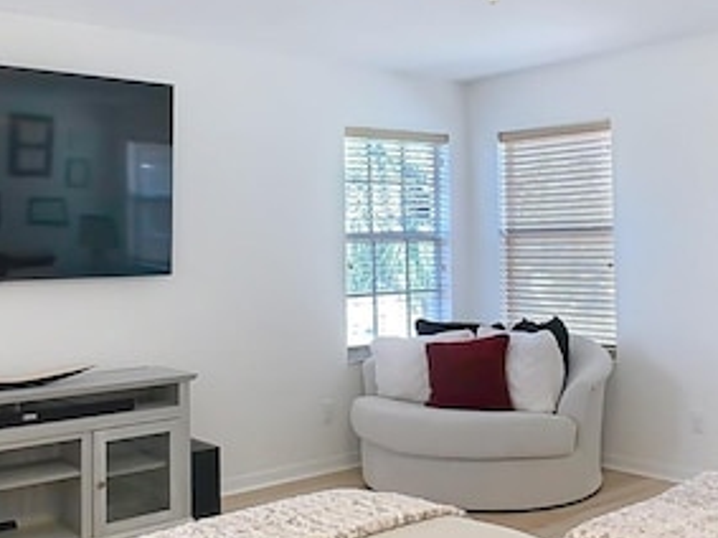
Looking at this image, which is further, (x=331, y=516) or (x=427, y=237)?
(x=427, y=237)

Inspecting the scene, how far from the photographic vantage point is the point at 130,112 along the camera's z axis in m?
4.25

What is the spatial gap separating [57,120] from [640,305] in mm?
3121

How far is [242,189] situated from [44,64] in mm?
1146

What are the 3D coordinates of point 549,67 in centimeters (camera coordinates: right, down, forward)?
(112, -118, 521)

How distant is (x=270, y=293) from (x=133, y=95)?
1258 millimetres

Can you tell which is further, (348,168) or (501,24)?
(348,168)

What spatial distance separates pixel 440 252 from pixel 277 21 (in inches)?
80.6

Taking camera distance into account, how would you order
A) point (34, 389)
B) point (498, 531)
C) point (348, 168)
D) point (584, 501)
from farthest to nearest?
point (348, 168) > point (584, 501) > point (34, 389) > point (498, 531)

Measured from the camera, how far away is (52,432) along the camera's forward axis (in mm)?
3607

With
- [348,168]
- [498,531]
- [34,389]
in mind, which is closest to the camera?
[498,531]

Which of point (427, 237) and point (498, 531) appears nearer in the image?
point (498, 531)

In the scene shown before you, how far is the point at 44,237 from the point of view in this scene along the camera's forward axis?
4.02 meters

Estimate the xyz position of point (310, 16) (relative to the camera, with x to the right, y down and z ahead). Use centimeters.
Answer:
(-22, -115, 409)

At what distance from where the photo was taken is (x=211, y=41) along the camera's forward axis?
455cm

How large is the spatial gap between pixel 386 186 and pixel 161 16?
5.94 feet

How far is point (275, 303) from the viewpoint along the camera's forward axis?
15.9 feet

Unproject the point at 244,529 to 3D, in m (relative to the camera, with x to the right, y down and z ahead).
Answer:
(-0.32, 0.73, 2.48)

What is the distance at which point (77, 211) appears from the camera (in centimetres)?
411

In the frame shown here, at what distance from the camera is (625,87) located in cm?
485

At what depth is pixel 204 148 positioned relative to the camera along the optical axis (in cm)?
458

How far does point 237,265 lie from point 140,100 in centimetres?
98

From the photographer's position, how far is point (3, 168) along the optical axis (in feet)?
12.8
